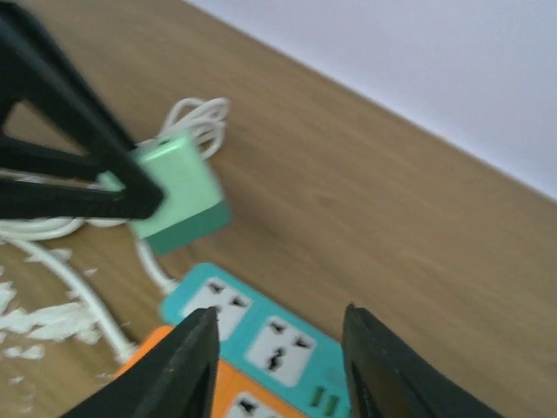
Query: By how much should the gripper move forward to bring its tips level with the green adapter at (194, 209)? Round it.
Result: ~0.06 meters
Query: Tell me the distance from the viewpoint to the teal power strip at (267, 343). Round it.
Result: ~0.22 meters
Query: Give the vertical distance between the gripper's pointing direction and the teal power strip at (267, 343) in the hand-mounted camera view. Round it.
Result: 0.10 meters down
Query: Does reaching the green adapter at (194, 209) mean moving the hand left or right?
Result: left
